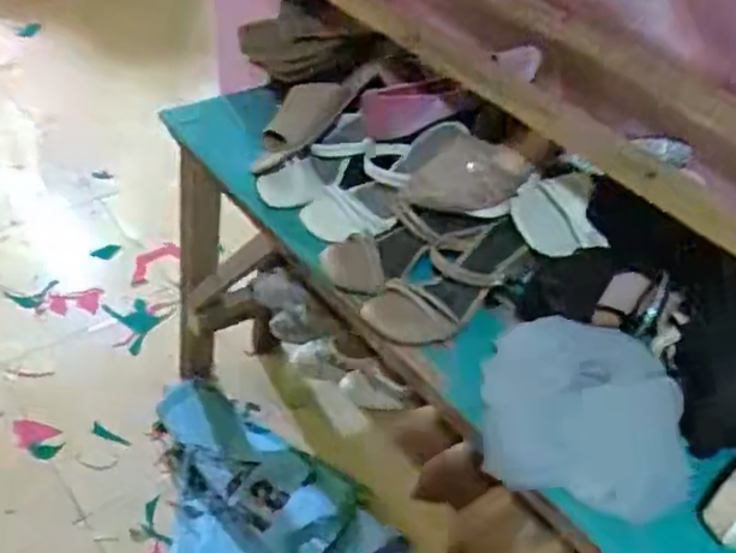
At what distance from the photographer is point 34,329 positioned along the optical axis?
1548 millimetres

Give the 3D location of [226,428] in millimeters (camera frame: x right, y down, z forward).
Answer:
(-248, 266, 1347)

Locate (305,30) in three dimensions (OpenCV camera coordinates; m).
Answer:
(-0.085, -0.335, 1.047)

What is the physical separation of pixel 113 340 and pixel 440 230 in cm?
89.8

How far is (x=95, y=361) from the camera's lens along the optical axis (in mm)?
1493

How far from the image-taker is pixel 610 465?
700mm

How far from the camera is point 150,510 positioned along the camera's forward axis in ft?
4.158

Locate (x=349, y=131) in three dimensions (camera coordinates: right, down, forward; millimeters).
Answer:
(-23, -181, 963)

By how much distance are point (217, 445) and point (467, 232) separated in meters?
0.680

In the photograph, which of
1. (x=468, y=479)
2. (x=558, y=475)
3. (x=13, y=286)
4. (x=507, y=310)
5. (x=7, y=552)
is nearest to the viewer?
(x=558, y=475)

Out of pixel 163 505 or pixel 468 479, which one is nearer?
pixel 468 479

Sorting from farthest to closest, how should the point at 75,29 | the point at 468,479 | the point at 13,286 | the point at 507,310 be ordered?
the point at 75,29
the point at 13,286
the point at 468,479
the point at 507,310

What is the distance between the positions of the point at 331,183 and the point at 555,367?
15.11 inches

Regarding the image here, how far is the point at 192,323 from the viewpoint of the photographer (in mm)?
1315

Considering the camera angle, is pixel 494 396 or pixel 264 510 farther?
pixel 264 510

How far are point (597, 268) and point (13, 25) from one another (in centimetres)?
196.1

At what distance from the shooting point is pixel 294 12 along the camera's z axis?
3.393ft

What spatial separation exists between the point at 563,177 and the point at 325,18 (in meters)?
0.374

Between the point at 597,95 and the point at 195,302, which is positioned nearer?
the point at 597,95

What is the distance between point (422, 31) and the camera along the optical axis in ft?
3.054

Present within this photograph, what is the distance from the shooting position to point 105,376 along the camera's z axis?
1.468m

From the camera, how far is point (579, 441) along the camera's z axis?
2.316 feet

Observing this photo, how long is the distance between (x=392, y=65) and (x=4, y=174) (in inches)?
62.04
